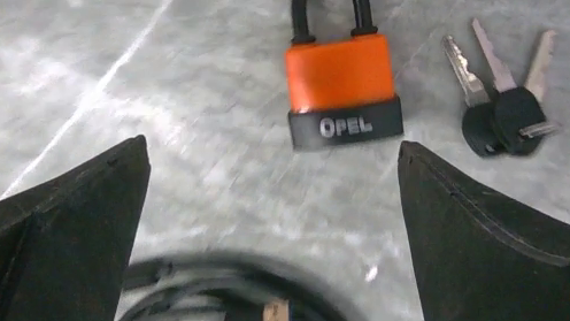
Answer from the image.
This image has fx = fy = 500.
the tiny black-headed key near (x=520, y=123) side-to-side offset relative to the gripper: Right: 97 mm
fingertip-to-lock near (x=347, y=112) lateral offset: Right: 28 mm
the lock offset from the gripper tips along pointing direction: 39 mm
